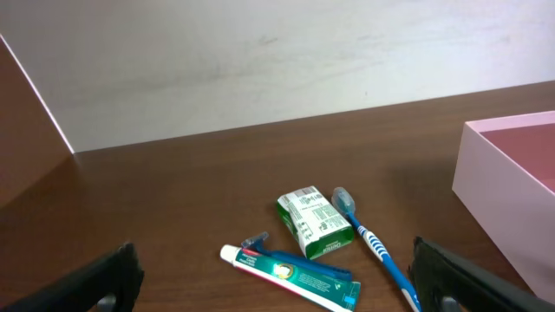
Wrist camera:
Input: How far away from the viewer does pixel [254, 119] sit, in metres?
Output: 0.626 metres
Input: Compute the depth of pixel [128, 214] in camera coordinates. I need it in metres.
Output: 0.425 metres
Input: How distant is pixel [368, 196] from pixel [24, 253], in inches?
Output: 18.8 inches
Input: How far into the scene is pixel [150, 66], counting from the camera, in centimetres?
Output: 57.3 centimetres
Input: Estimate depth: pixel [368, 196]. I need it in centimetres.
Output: 36.8 centimetres
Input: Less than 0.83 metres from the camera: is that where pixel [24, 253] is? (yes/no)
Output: yes
